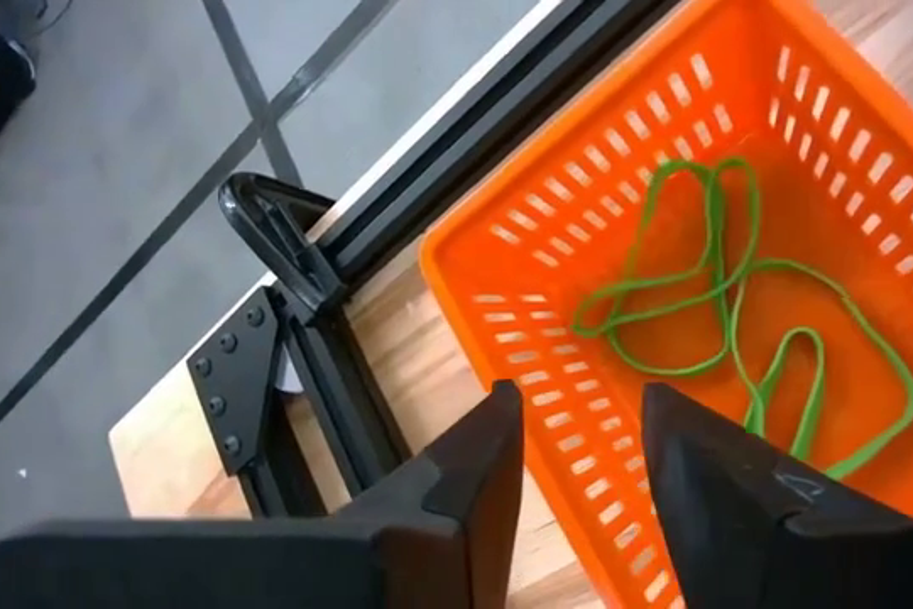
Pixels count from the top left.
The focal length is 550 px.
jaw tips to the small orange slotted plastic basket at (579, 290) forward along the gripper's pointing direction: 87 mm
